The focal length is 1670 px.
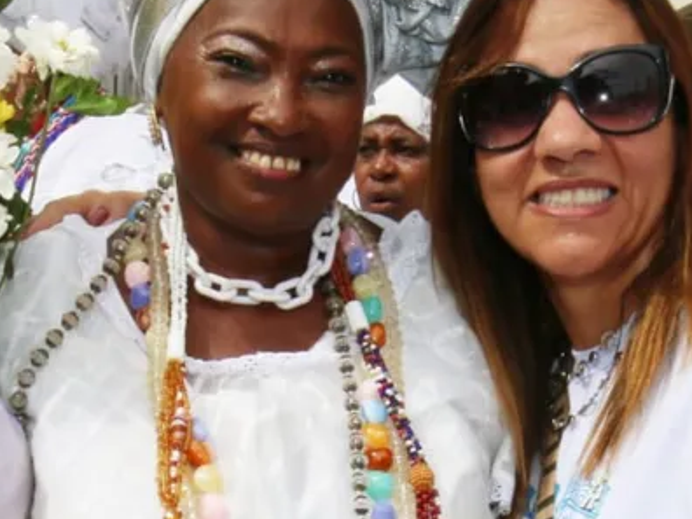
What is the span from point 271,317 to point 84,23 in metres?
1.43

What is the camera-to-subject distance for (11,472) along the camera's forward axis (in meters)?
2.18

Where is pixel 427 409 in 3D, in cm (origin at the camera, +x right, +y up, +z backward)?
(12, -22, -238)

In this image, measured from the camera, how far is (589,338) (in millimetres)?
2306

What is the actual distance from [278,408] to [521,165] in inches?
19.2

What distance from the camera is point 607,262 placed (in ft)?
7.22

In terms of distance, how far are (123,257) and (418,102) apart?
3342 mm

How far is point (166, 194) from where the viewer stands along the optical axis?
2575mm

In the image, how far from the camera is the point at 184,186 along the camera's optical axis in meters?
2.48

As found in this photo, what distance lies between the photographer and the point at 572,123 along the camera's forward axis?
7.13 ft

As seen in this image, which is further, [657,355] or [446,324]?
[446,324]

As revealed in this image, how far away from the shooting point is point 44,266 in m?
2.47

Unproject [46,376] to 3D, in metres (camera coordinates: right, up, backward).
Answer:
(-0.42, -0.17, -2.34)

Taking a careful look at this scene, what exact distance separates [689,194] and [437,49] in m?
0.53

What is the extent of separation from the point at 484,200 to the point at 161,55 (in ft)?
1.69

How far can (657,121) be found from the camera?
2.17 m

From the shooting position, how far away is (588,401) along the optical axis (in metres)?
2.24

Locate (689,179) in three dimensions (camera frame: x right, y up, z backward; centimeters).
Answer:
(45, 10, -220)

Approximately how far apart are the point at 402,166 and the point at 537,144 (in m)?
3.47
